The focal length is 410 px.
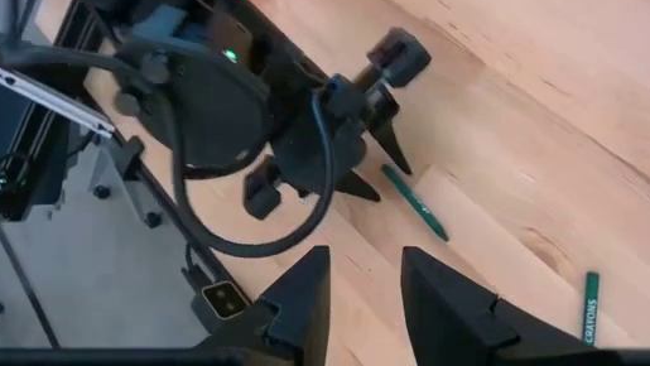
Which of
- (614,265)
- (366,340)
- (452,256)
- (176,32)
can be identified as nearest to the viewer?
(176,32)

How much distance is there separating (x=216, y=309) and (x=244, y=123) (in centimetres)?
27.0

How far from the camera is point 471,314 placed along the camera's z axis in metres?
0.068

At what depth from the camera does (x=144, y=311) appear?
1.758 m

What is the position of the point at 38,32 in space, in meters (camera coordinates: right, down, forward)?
(-0.470, -0.247, 0.679)

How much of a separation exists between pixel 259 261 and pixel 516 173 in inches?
10.75

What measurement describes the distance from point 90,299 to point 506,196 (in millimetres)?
2137

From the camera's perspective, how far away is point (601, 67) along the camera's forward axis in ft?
0.971

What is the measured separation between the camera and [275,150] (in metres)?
0.261

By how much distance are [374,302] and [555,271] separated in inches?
6.10

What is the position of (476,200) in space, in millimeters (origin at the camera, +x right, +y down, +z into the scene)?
(125, 14, 336)

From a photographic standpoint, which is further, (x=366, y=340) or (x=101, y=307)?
(x=101, y=307)

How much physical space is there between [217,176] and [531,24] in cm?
26.8

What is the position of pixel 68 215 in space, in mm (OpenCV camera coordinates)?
(-1286, 162, 2063)

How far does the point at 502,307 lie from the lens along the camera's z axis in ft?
0.232

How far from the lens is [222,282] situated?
45.3cm

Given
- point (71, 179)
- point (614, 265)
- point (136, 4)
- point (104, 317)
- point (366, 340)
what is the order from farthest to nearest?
point (71, 179) → point (104, 317) → point (366, 340) → point (614, 265) → point (136, 4)

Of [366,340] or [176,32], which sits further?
[366,340]

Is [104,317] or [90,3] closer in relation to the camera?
[90,3]

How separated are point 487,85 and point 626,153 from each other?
112mm

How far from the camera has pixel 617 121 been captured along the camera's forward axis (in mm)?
290

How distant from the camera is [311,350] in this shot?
67 millimetres

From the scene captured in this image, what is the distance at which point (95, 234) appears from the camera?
76.55 inches
